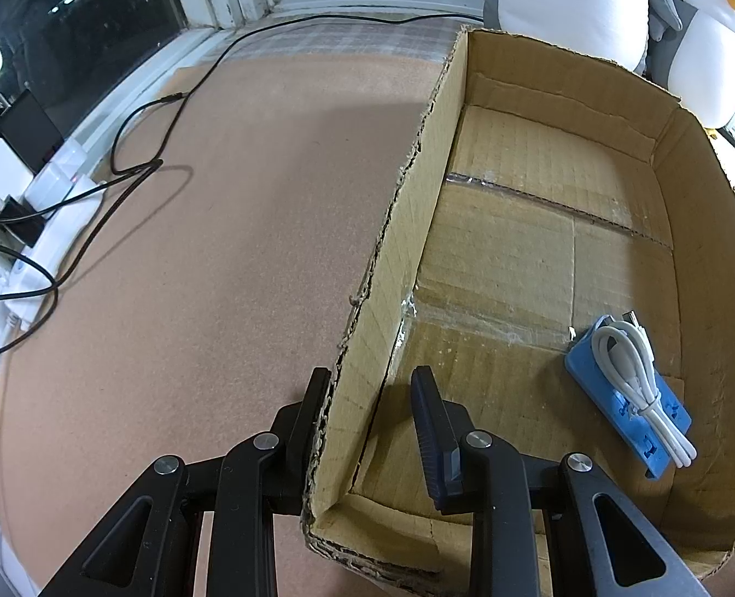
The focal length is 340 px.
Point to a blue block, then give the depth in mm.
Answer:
(598, 370), 111 mm

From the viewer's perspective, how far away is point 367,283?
8.5cm

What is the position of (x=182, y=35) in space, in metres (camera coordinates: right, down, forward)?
(-0.254, -0.356, 0.299)

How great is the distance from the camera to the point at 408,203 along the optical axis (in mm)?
109

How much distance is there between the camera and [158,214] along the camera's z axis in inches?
7.41

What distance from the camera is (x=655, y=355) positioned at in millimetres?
122

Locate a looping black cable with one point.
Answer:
[122, 162]

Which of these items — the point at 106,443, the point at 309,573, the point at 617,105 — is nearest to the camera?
the point at 309,573

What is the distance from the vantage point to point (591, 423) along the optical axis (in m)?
0.11

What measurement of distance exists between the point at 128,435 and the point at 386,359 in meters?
0.14

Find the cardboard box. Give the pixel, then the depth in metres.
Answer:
[395,233], 0.100 metres

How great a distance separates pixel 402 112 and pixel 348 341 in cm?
19.2

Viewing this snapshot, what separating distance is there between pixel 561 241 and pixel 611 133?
0.12 metres

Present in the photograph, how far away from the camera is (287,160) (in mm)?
195

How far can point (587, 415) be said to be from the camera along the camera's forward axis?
11.6 cm

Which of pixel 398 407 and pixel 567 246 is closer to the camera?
pixel 398 407

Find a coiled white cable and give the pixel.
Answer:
(636, 370)

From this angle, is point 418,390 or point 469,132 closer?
point 418,390

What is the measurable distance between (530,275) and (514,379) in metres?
0.05

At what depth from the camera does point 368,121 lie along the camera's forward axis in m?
0.20

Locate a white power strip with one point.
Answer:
(76, 214)

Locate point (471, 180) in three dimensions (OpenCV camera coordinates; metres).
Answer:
(0.057, -0.066, 0.172)
